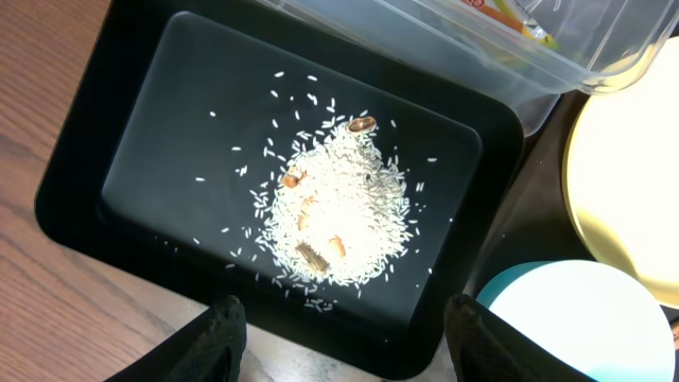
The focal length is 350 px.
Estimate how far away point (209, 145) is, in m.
0.251
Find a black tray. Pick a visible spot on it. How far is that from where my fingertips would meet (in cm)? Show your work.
Where the fingertips would meet: pixel (338, 313), depth ≈ 9.5 cm
Black tray: pixel (347, 333), depth ≈ 24.9 cm
Forward = object depth − fingertip depth = 24.9 − 9.5 = 15.4 cm
Right of the fingertips ≈ 0.5 cm
Down from the fingertips ≈ 6.9 cm
Distance = √(forward² + right² + down²) = √(15.4² + 0.5² + 6.9²) = 16.9 cm
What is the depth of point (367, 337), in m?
0.251
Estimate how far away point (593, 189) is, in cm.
24.5
